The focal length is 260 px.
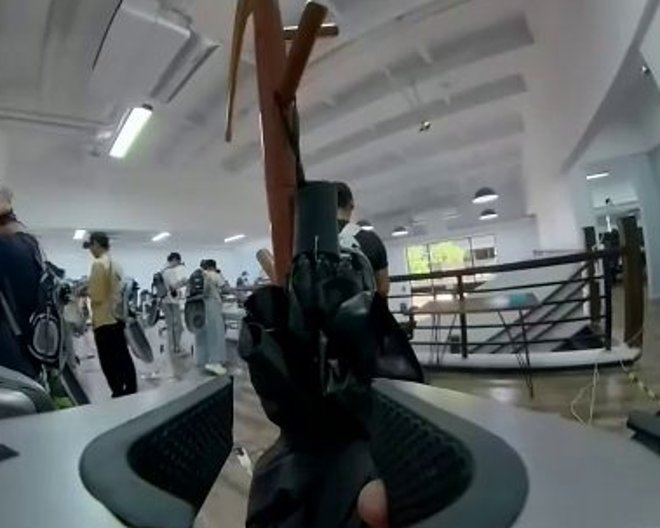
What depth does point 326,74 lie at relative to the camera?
98.02 inches

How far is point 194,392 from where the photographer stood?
7.2 cm

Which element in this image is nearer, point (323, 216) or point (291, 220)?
point (323, 216)

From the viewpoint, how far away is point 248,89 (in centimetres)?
253.0

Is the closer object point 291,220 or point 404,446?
point 404,446

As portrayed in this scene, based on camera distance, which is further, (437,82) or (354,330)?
(437,82)

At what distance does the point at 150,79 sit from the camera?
1.465 meters

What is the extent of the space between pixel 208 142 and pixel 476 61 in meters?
3.761

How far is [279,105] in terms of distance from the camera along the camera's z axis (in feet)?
0.656

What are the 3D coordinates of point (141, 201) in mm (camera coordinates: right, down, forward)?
(-2888, -943, 3398)

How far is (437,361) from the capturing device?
264.8cm

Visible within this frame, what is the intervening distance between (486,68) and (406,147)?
1.838m

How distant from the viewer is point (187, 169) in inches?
151.45

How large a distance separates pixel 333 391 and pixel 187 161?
4645 millimetres

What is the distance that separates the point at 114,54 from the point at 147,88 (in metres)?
0.432

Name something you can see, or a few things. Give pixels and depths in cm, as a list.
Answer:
- umbrella (309, 392): 13.8 cm

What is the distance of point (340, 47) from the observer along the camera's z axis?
209.7cm

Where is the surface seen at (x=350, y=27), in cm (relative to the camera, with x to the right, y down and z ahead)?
(23.5, -215.7, 188.8)
